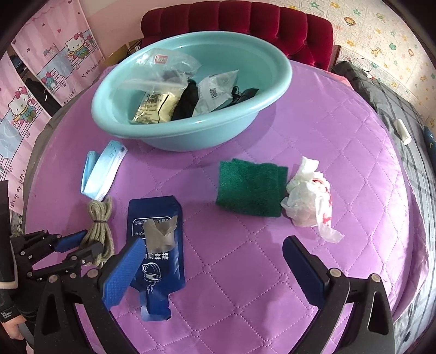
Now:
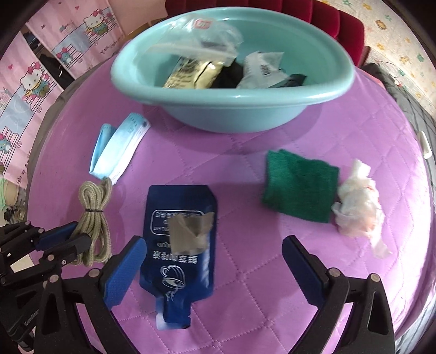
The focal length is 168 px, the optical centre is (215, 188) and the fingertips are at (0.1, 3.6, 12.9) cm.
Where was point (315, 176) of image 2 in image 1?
[263, 177]
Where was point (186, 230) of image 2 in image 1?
[156, 231]
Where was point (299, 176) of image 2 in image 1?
[249, 179]
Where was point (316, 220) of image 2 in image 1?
[267, 215]
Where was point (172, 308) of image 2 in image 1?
[153, 300]
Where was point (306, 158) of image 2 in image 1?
[256, 163]
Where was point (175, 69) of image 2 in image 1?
[143, 99]
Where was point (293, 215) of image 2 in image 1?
[244, 213]
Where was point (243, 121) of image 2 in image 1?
[199, 140]
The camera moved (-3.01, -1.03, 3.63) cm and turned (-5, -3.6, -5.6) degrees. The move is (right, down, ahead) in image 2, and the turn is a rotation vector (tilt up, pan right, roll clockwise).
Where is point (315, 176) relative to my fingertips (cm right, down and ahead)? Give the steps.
In image 1: (263, 177)
Lens distortion: too large to triangulate
Depth ≈ 14.2 cm
Right of the camera ≈ 9.8 cm
Down from the camera ≈ -1.2 cm
From the fingertips = (right, down, depth) - fingertips = (9.8, -1.2, 14.2) - (0.1, 3.6, 12.9) = (9.7, -4.8, 1.3) cm
Between the fingers? no
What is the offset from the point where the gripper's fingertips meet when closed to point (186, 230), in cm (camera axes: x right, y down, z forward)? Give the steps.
In image 1: (156, 231)
Lens distortion: too large to triangulate
Depth ≈ 13.6 cm
Right of the camera = (x - centre x) · depth / focal length = (186 - 215) · 13.6 / 168 = -2.3 cm
Down from the camera = (y - centre y) · depth / focal length = (230 - 188) · 13.6 / 168 = 3.4 cm
From the fingertips = (right, down, depth) - fingertips = (-2.3, 3.4, 13.6) - (0.1, 3.6, 12.9) = (-2.4, -0.2, 0.7) cm
Between the fingers? maybe
